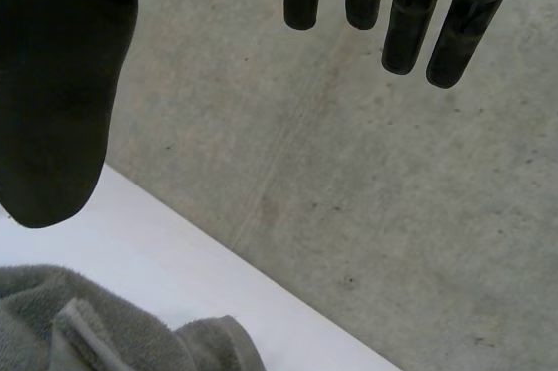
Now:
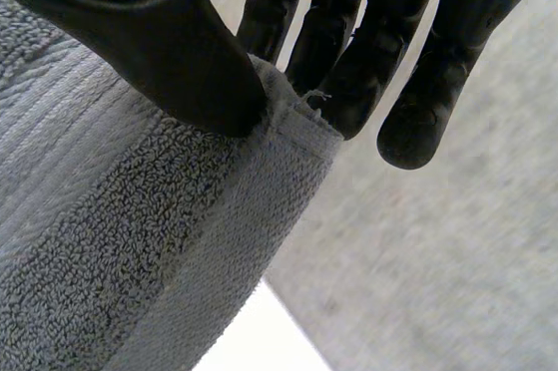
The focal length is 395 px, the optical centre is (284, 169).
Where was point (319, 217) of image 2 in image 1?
[313, 199]
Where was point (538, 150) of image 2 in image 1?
[498, 74]
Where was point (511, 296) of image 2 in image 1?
[515, 213]
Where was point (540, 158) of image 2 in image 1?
[502, 81]
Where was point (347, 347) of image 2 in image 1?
[377, 316]
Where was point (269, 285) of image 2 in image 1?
[279, 283]
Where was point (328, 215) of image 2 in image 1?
[321, 194]
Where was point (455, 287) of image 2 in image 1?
[462, 222]
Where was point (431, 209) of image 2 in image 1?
[419, 157]
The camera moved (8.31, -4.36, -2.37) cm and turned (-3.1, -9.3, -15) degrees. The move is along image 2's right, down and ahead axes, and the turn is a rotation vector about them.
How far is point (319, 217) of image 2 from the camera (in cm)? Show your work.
In image 1: (313, 199)
Lens distortion: small
Without the rotation = (313, 199) rotated by (3.1, 9.3, 15) degrees = (372, 193)
Shift in x = 372 - 319 = 53 px
Pixels from centre = 372 - 284 = 88 px
Depth = (focal length * move right - pixels from centre * move ahead) / shift = (395 * 8.31 - 88 * (-2.37)) / 53 = (3282.45 - (-208.56)) / 53 = 3491.01 / 53 = 65.9 cm
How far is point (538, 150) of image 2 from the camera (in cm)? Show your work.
In image 1: (498, 74)
Lens distortion: small
Without the rotation = (498, 74) rotated by (3.1, 9.3, 15) degrees = (616, 114)
Shift in x = 616 - 538 = 78 px
Pixels from centre = 616 - 284 = 332 px
Depth = (focal length * move right - pixels from centre * move ahead) / shift = (395 * 8.31 - 332 * (-2.37)) / 78 = (3282.45 - (-786.84)) / 78 = 4069.29 / 78 = 52.2 cm
